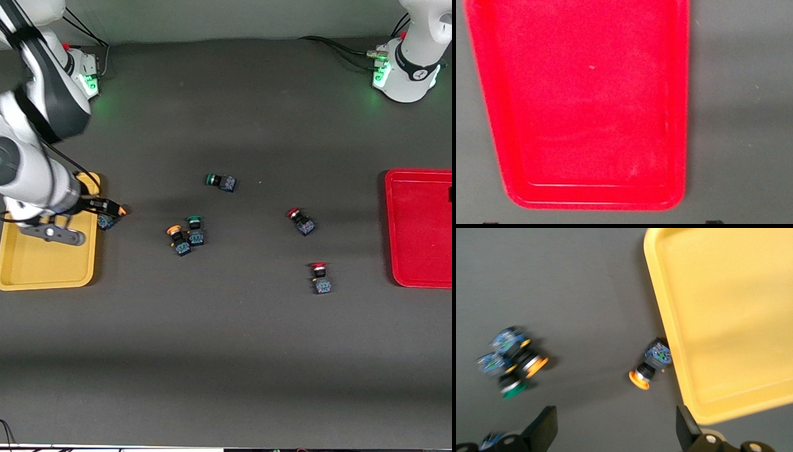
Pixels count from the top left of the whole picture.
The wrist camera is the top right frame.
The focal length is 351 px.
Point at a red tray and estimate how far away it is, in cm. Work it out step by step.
Pixel: (583, 87)
Edge pixels: (481, 88), (688, 88)
Span in the image = 688 − 481 = 207 px
True span ≈ 27.3 cm
Depth = focal length × true span ÷ span in the image = 351 × 27.3 ÷ 207 = 46.3 cm
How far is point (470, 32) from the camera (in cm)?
45.5
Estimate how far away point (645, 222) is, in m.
0.55
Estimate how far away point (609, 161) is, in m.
0.51
